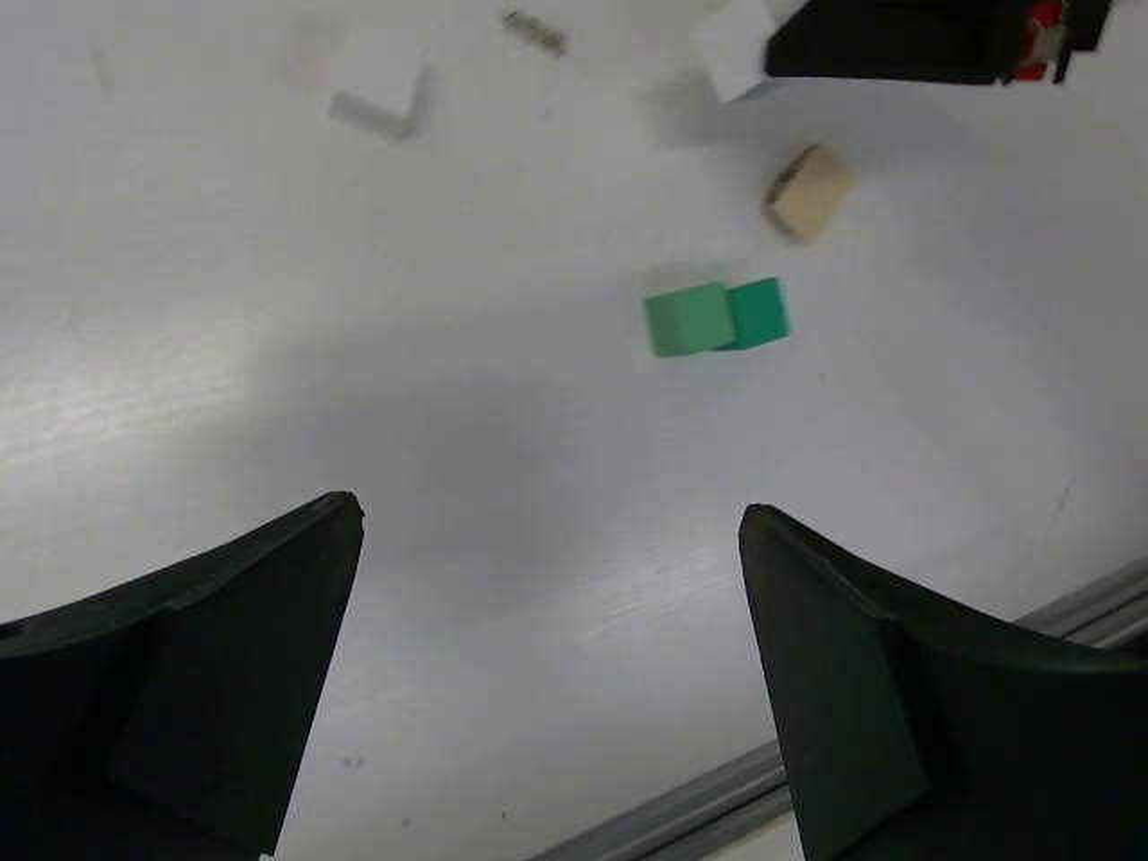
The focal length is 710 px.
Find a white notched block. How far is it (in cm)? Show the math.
Pixel: (377, 70)
Opposite edges: (363, 126), (385, 34)
Span in pixels = sqrt((385 - 363)**2 + (126 - 34)**2) = 95 px
Physical span ~ 3.6 cm
Depth = focal length * physical span / span in pixels = 710 * 3.6 / 95 = 26.9 cm
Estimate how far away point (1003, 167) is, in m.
0.437
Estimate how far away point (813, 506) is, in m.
0.398
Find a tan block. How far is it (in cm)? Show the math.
Pixel: (802, 198)
Opposite edges: (782, 227), (835, 156)
Span in pixels = sqrt((835 - 782)**2 + (227 - 156)**2) = 89 px
Physical span ~ 4.7 cm
Depth = focal length * physical span / span in pixels = 710 * 4.7 / 89 = 37.5 cm
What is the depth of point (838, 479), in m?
0.404
